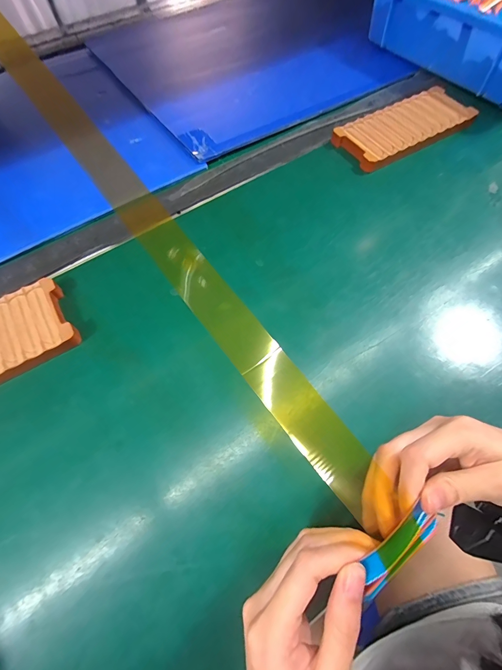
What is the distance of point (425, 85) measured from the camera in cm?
44.4

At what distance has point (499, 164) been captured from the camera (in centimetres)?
36.8

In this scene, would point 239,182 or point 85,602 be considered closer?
point 85,602

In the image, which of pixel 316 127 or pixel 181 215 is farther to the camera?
pixel 316 127

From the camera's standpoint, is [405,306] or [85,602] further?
[405,306]

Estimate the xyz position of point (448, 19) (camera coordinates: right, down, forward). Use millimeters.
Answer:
(249, -397, 395)

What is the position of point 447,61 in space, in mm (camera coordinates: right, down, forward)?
(269, -372, 428)

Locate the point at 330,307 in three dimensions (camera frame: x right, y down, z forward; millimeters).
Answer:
(73, -26, 290)

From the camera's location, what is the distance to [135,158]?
38.8 centimetres

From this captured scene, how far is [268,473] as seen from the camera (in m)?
0.227

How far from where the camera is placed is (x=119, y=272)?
0.301 metres

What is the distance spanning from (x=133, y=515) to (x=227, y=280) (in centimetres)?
20.6

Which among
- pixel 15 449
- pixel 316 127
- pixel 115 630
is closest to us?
pixel 115 630

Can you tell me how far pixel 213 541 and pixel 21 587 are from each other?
127 millimetres

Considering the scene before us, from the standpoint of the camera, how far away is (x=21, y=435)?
0.797 feet

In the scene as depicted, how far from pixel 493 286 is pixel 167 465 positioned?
32.9 centimetres

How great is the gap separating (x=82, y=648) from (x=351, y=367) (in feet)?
0.845

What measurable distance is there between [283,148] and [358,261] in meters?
0.189

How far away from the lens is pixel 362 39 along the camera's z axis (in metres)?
0.493

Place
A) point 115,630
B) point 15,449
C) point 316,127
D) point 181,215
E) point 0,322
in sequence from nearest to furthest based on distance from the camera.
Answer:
1. point 115,630
2. point 15,449
3. point 0,322
4. point 181,215
5. point 316,127

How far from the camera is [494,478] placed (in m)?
0.175

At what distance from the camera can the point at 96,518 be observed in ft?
0.718
